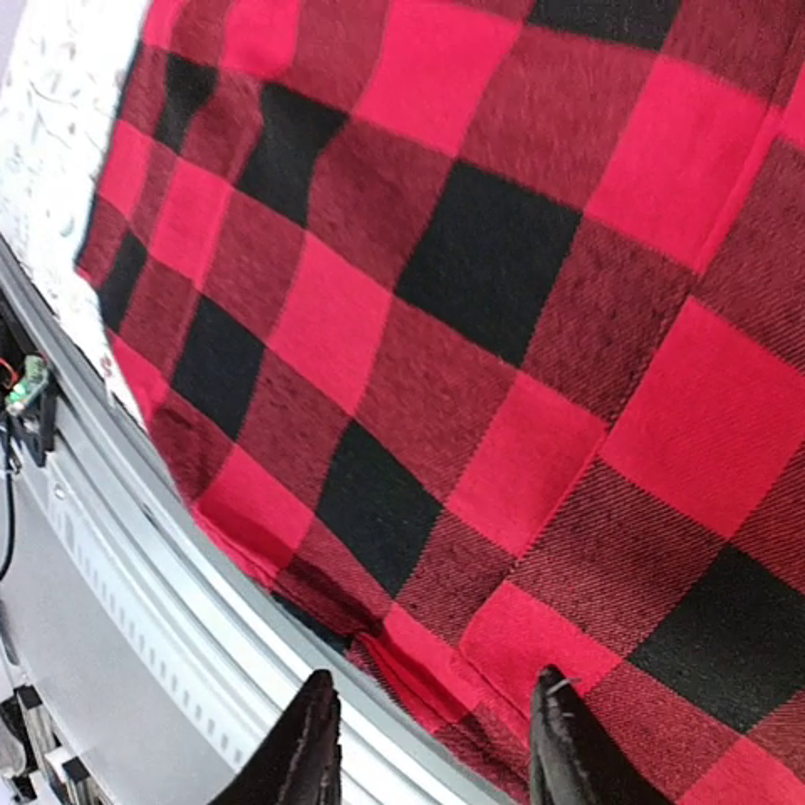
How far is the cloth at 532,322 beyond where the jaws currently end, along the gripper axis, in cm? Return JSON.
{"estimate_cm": 6.2}
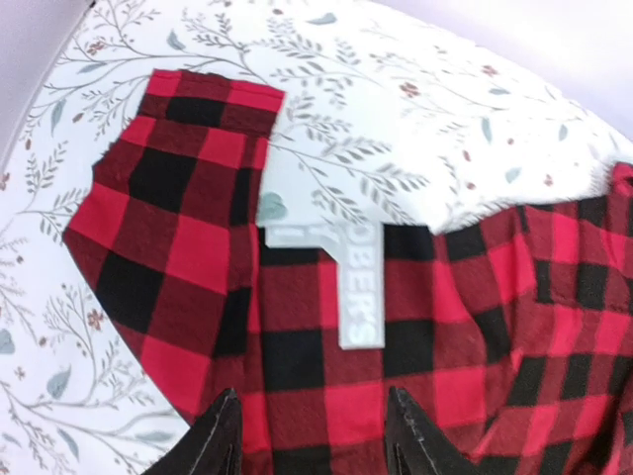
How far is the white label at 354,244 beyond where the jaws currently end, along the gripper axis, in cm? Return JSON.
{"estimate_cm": 12.2}
